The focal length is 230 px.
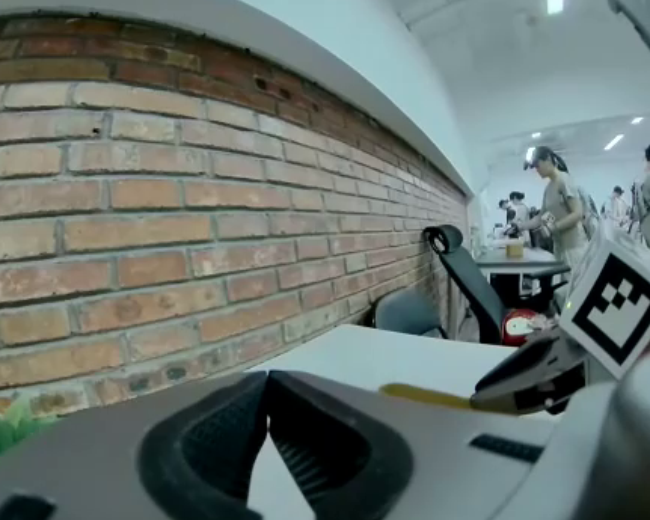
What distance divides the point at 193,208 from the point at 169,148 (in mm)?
111

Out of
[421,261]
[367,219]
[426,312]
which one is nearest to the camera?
[367,219]

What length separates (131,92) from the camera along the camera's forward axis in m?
0.234

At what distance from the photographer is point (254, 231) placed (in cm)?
41.4

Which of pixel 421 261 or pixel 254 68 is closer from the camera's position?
pixel 254 68

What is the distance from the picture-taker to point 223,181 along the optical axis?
36.9 cm

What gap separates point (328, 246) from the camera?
1.916 feet

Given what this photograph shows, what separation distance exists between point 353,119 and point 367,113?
129 millimetres

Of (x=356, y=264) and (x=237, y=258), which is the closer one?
(x=237, y=258)

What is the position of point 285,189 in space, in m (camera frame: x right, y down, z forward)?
(-0.082, -0.156, 0.482)

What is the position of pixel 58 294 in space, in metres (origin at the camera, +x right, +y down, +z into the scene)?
(-0.334, 0.046, 0.164)

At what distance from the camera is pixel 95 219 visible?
207 millimetres

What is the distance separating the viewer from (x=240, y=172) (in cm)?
39.6

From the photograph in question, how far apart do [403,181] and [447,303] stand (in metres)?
1.029

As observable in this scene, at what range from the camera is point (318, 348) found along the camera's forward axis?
18.70 inches

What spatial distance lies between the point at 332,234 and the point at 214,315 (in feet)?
1.196

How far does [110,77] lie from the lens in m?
0.202
